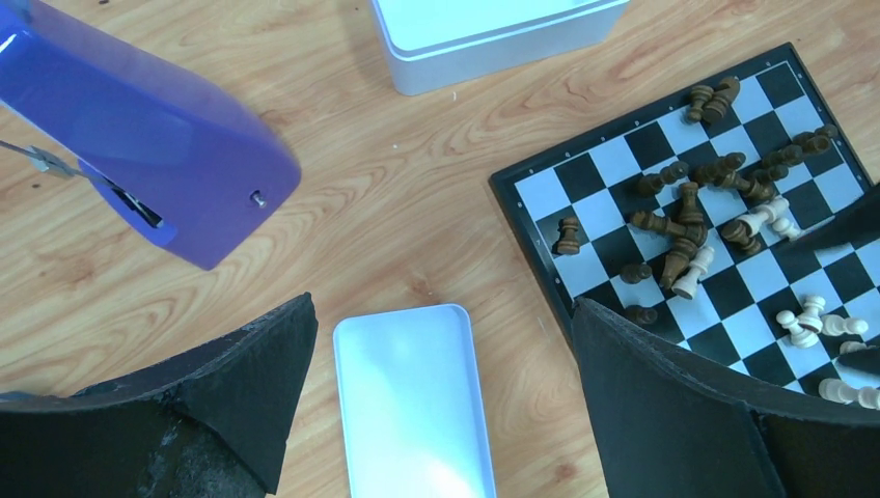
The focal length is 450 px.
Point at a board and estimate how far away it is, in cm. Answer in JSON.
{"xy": [576, 181], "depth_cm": 34.4}
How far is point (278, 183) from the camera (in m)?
0.322
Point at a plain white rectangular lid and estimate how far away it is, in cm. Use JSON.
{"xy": [425, 25], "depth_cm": 30.4}
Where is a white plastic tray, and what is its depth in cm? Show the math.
Location: (411, 402)
Edge pixels: (341, 419), (480, 399)
Apparent size = sqrt((480 - 341)^2 + (419 - 399)^2) = 140 px
Real size: about 10.2 cm
Distance = focal length * real size / apparent size = 450 * 10.2 / 140 = 32.8 cm
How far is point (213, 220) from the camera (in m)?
0.294
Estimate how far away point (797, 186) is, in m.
0.353
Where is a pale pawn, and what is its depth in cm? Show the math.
Location: (697, 267)
Edge pixels: (679, 295), (713, 249)
Apparent size = sqrt((713 - 679)^2 + (295 - 249)^2) = 57 px
Real size: about 4.4 cm
Distance = focal length * real size / apparent size = 450 * 4.4 / 57 = 34.7 cm
